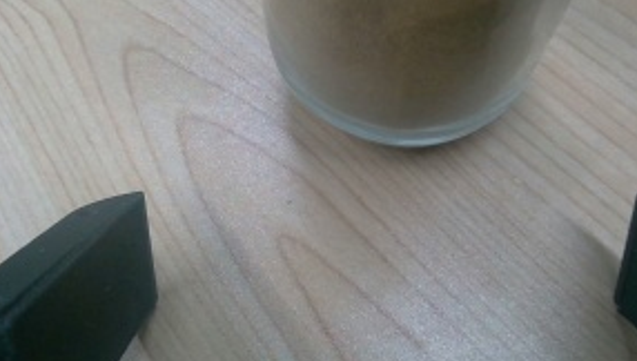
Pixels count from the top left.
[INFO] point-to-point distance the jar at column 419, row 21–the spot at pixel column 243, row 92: 68 mm
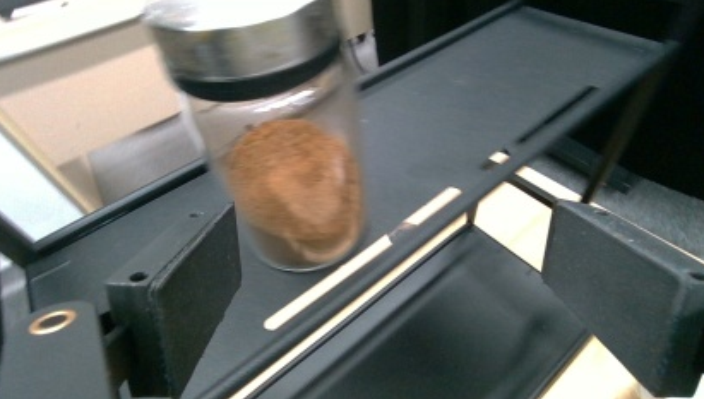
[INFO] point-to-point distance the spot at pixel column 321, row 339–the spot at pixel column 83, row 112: 1246 mm
